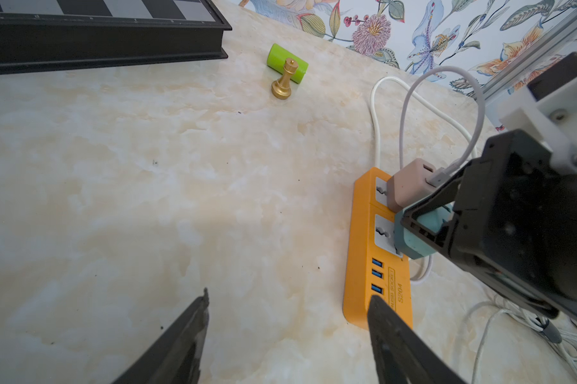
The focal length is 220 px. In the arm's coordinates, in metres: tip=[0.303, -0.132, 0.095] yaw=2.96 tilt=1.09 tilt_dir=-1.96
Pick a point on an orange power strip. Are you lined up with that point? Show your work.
Orange power strip: pixel (361, 265)
Spot straight below the gripper: (246, 321)
Offset right in the picture ≈ 0.093 m
Offset up in the picture ≈ 0.041 m
Picture right, in the arm's axes = (cos(yaw), sin(yaw)) = (cos(2.96), sin(2.96)) = (-0.984, 0.181)
Picture up, in the arm's axes = (-sin(yaw), cos(yaw)) = (-0.181, -0.984)
Move = offset right × picture right + offset up × picture up = 0.093 × (-0.984, 0.181) + 0.041 × (-0.181, -0.984) = (-0.099, -0.024) m
Goal = tip + move = (0.303, -0.132) + (-0.099, -0.024) = (0.204, -0.156) m
Distance to move = √((-0.099)² + (-0.024)²) = 0.102 m
Lined up (within 0.02 m)? 0.102 ≥ 0.02, so no
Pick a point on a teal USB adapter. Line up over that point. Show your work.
Teal USB adapter: pixel (414, 242)
Spot straight below the gripper: (246, 321)
Offset right in the picture ≈ 0.129 m
Offset up in the picture ≈ 0.055 m
Picture right, in the arm's axes = (cos(yaw), sin(yaw)) = (cos(2.96), sin(2.96)) = (-0.984, 0.181)
Picture up, in the arm's axes = (-sin(yaw), cos(yaw)) = (-0.181, -0.984)
Move = offset right × picture right + offset up × picture up = 0.129 × (-0.984, 0.181) + 0.055 × (-0.181, -0.984) = (-0.137, -0.031) m
Goal = tip + move = (0.303, -0.132) + (-0.137, -0.031) = (0.166, -0.163) m
Distance to move = √((-0.137)² + (-0.031)²) = 0.140 m
Lined up to begin with (within 0.02 m)? 0.140 ≥ 0.02, so no
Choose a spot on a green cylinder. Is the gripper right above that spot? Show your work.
Green cylinder: pixel (278, 56)
Spot straight below the gripper: (246, 321)
Offset right in the picture ≈ 0.006 m
Offset up in the picture ≈ 0.304 m
Picture right, in the arm's axes = (cos(yaw), sin(yaw)) = (cos(2.96), sin(2.96)) = (-0.984, 0.181)
Picture up, in the arm's axes = (-sin(yaw), cos(yaw)) = (-0.181, -0.984)
Move = offset right × picture right + offset up × picture up = 0.006 × (-0.984, 0.181) + 0.304 × (-0.181, -0.984) = (-0.061, -0.298) m
Goal = tip + move = (0.303, -0.132) + (-0.061, -0.298) = (0.242, -0.430) m
Distance to move = √((-0.061)² + (-0.298)²) = 0.304 m
Lined up (within 0.02 m)? 0.304 ≥ 0.02, so no
